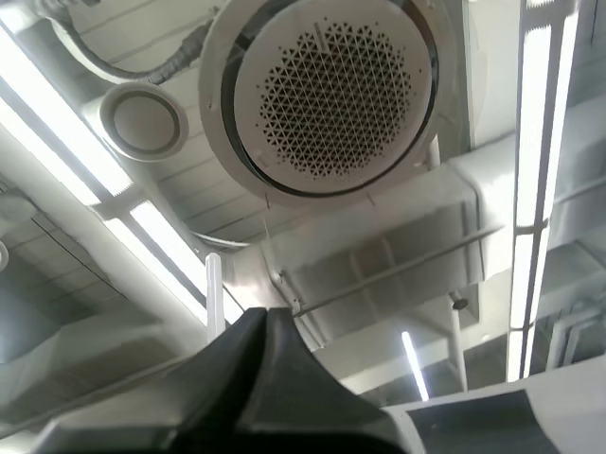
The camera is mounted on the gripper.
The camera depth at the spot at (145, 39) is 140cm.
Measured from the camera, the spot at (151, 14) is 136cm away.
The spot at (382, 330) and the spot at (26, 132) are 215cm apart.
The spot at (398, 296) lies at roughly 212cm from the camera.
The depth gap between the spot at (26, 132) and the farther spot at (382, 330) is 136cm.
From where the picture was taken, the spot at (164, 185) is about 176cm away.
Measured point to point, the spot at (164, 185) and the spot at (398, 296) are 139cm apart.
